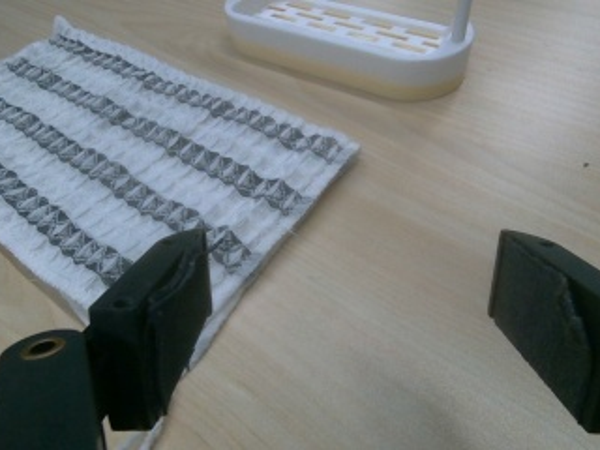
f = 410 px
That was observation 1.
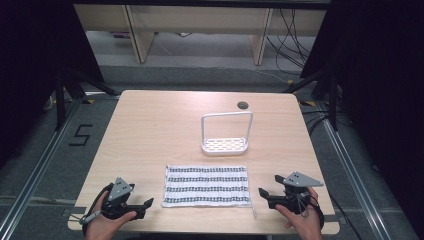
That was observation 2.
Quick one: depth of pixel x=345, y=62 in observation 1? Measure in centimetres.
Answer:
23.1
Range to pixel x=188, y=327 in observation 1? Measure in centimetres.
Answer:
8.4
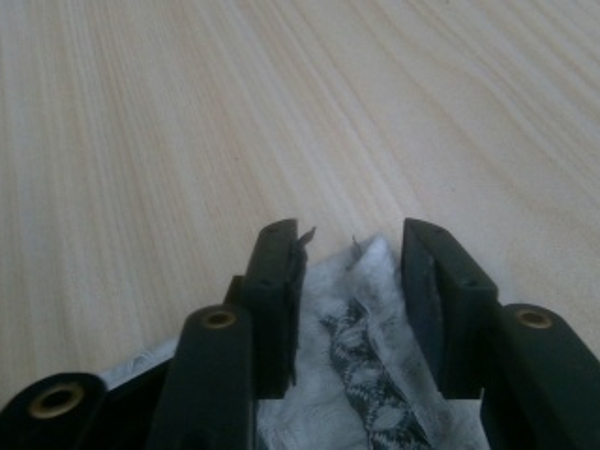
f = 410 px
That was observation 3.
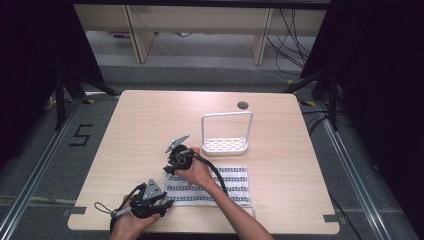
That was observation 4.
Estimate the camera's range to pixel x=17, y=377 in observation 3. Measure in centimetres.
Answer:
11.0
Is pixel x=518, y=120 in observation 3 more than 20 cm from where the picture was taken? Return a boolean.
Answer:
false
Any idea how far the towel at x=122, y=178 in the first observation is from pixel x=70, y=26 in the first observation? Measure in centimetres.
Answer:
20.3
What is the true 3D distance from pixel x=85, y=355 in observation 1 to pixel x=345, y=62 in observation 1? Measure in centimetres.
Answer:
21.1
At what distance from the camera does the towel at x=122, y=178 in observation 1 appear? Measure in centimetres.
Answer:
22.1
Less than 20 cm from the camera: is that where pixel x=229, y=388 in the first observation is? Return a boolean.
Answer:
true
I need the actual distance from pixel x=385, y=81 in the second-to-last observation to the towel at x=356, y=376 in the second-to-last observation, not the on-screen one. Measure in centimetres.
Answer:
9.1
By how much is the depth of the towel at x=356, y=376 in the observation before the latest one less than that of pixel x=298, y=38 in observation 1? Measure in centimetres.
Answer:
14.6
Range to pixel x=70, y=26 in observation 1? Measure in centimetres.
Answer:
33.8
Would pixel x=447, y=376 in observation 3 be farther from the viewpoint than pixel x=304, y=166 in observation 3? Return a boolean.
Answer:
false
